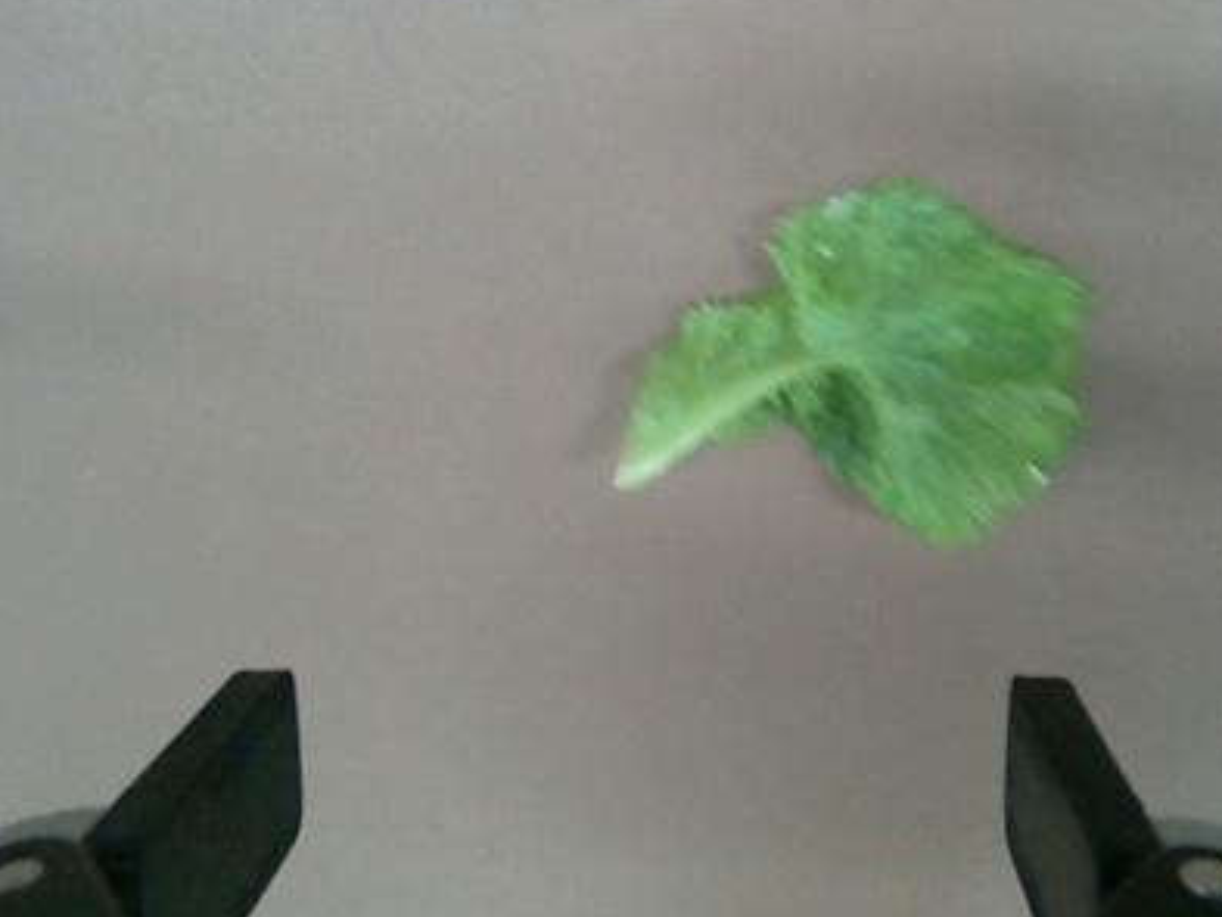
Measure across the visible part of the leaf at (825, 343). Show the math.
Actual size ≈ 14.2 cm
Edge pixels: (682, 318), (1071, 386)
Apparent size = √((1071 − 682)² + (386 − 318)²) = 395 px
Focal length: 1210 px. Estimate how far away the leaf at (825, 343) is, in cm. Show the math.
Depth = focal length × actual size / apparent size = 1210 × 14.2 / 395 = 43.5 cm
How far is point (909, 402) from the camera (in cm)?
42.9
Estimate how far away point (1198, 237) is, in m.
0.431
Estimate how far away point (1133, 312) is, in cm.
43.8
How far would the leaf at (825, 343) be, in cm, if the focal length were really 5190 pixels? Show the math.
Depth = focal length × actual size / apparent size = 5190 × 14.2 / 395 = 186.6 cm
